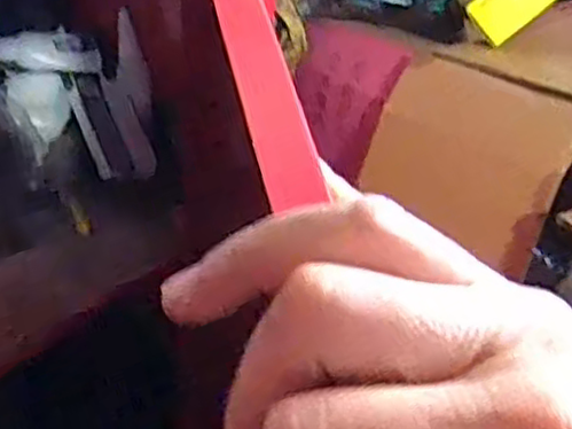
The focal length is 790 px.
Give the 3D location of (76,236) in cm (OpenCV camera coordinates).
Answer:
(-13.5, 1.3, 52.2)

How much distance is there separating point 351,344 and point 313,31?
1.688ft

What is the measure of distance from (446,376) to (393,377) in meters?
0.011

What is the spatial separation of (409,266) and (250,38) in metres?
0.111

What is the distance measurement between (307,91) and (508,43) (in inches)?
6.44

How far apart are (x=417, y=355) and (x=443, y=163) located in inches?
15.44

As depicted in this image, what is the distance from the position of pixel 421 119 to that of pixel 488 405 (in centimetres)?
40.5

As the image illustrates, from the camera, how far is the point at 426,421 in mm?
156

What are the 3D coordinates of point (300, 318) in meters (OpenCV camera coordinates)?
(0.003, 0.022, 0.174)

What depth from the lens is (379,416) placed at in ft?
0.517

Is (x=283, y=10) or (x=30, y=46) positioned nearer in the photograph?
(x=30, y=46)

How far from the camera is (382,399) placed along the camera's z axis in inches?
6.36

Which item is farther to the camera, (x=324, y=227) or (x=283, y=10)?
(x=283, y=10)

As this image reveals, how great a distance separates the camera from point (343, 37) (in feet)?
2.076

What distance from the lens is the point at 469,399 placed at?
0.524ft

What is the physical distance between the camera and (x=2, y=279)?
1.624 ft

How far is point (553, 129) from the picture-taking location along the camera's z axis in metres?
0.493

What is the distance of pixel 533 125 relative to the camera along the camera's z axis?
1.646 feet

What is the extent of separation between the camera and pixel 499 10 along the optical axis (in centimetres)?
58.5

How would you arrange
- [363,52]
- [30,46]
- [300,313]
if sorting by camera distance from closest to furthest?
1. [300,313]
2. [30,46]
3. [363,52]

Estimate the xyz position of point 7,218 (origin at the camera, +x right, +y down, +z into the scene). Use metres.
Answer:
(-0.172, 0.001, 0.500)

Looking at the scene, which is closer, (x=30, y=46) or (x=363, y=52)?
(x=30, y=46)

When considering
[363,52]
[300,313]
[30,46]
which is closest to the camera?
[300,313]
